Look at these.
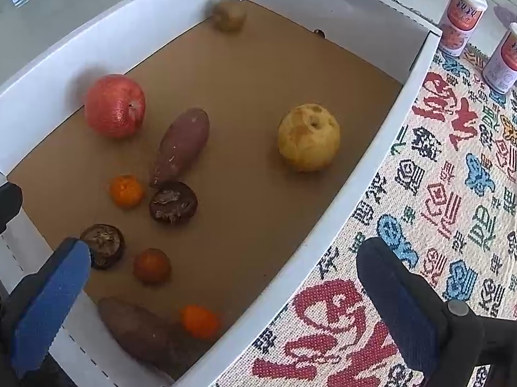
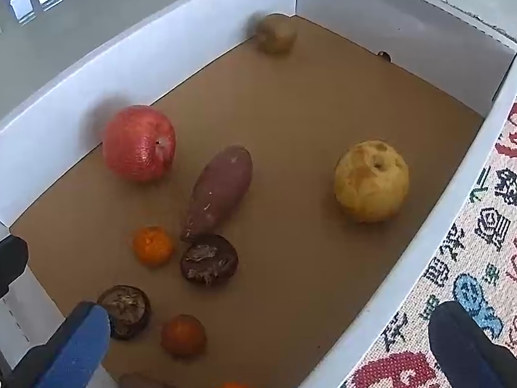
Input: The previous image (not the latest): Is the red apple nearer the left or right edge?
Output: Left.
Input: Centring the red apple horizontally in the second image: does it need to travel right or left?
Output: Right.
